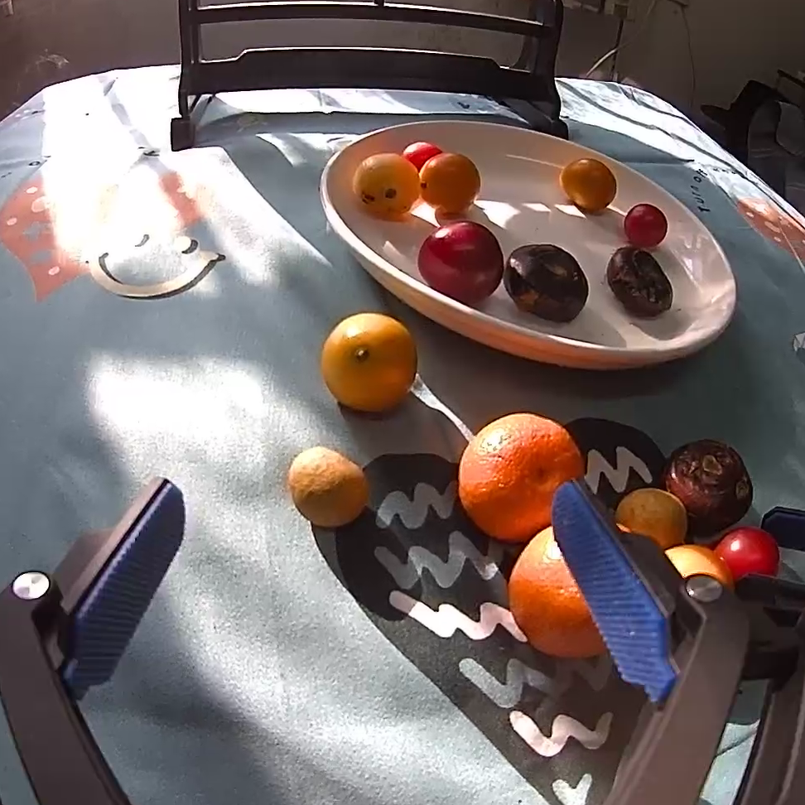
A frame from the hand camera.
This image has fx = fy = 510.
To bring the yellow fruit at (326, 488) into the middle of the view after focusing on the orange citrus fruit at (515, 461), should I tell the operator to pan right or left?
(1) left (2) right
(1) left
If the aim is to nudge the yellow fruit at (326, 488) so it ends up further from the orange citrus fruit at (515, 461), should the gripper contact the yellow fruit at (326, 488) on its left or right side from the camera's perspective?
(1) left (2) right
(2) right
